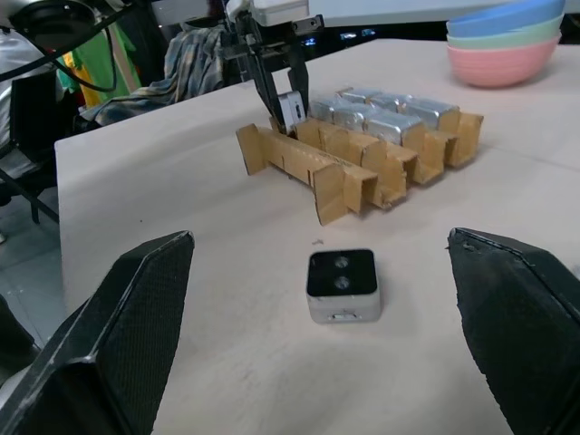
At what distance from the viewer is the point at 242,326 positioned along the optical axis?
21.5 centimetres

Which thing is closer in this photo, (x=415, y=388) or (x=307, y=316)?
(x=415, y=388)

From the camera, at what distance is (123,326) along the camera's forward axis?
6.2cm

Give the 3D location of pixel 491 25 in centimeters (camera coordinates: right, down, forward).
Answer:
(23.9, -22.1, 40.9)

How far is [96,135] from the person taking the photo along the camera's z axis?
24.90 inches

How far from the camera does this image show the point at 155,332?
2.91 inches

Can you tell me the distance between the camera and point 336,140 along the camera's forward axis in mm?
335

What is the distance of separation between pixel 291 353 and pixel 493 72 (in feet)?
1.442

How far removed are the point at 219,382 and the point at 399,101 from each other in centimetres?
28.9

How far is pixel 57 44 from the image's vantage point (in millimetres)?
324

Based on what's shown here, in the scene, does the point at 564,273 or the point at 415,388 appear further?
the point at 415,388

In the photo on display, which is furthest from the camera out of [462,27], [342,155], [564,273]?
[462,27]

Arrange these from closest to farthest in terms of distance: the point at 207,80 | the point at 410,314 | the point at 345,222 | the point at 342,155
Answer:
1. the point at 410,314
2. the point at 345,222
3. the point at 342,155
4. the point at 207,80

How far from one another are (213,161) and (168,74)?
1.153 meters

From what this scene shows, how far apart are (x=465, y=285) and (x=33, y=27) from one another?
392mm

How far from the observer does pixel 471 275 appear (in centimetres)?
8.7

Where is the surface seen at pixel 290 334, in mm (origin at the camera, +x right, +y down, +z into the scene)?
(3, 68, 204)

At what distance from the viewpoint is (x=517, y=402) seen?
6.9 cm

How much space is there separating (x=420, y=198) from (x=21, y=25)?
375 mm

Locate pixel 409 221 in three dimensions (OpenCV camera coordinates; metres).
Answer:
(0.096, 0.004, 0.275)

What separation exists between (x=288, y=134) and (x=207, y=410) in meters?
0.265

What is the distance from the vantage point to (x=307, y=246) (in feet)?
0.881

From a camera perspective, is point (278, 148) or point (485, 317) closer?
point (485, 317)
